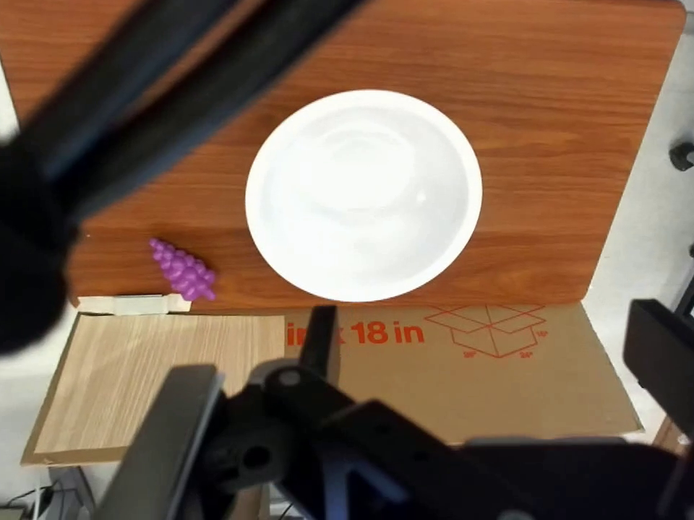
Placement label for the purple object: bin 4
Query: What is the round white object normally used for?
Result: Holding or serving food
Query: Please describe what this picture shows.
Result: A white bowl and a purple bunch of toy grapes rest on a brown surface beside a piece of printed cardboard, with dark robotic gripper parts in the foreground.
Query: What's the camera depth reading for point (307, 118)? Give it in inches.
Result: Approx. 16.6 inches
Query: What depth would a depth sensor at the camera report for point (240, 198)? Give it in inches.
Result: Approx. 21.1 inches
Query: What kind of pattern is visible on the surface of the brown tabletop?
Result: Wood grain
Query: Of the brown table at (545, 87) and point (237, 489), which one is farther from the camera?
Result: The brown table at (545, 87)
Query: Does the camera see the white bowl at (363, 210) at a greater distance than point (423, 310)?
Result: No
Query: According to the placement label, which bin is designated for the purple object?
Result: Bin 4
